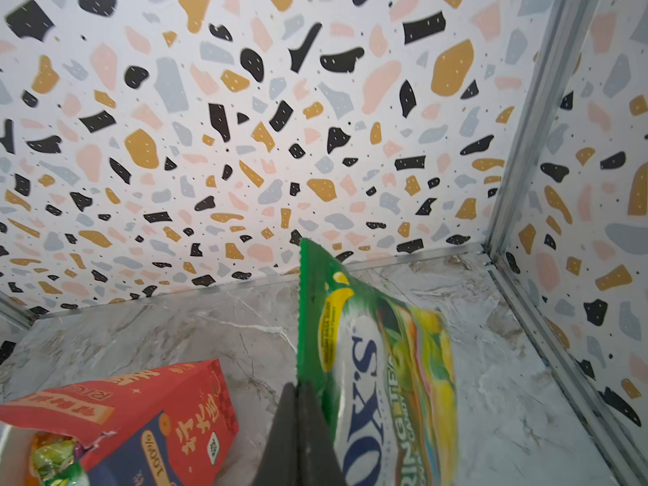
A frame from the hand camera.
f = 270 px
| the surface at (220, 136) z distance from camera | 43 centimeters. |
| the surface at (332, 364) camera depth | 10 centimeters. |
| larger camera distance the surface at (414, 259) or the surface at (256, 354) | The surface at (414, 259). |
